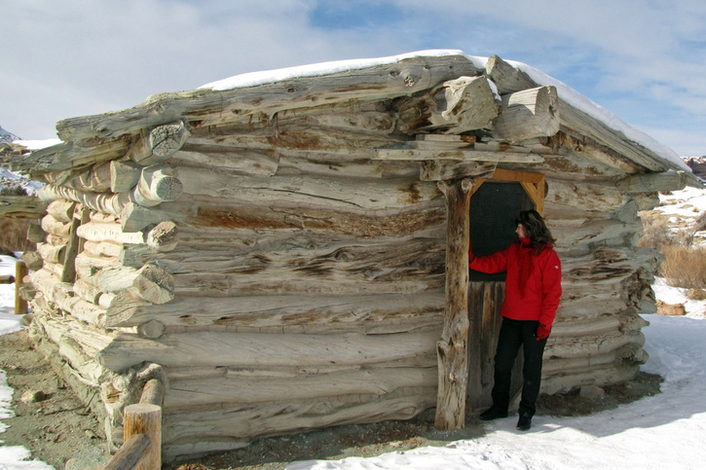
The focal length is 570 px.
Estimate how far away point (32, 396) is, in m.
5.66
